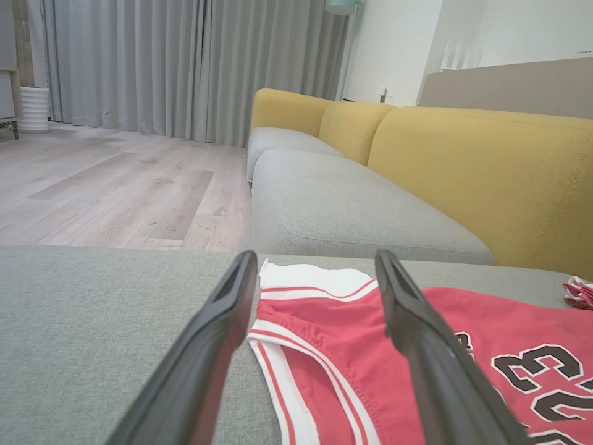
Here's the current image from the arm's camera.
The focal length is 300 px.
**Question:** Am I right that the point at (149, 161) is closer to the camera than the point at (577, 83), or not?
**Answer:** no

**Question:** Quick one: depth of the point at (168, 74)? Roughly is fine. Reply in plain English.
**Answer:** About 320cm.

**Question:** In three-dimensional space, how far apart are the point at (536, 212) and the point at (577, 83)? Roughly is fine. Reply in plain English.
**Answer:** Estimated: 57cm.

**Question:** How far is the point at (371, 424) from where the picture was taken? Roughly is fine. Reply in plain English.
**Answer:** Depth: 19cm.

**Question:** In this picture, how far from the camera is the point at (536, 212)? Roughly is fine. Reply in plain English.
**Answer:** Close to 68cm.

